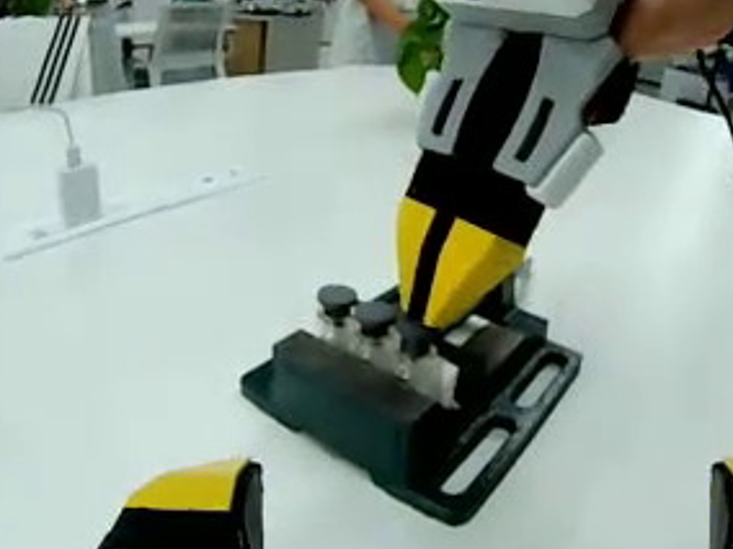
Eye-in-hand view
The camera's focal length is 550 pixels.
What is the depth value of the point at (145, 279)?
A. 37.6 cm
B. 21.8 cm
A
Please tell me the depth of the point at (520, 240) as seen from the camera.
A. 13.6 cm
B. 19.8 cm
B
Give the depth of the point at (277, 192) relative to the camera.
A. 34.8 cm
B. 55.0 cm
B
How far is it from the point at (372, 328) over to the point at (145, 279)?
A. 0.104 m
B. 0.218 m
B
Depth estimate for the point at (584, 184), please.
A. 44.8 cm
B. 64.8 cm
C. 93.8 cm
B
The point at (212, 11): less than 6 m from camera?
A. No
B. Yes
B
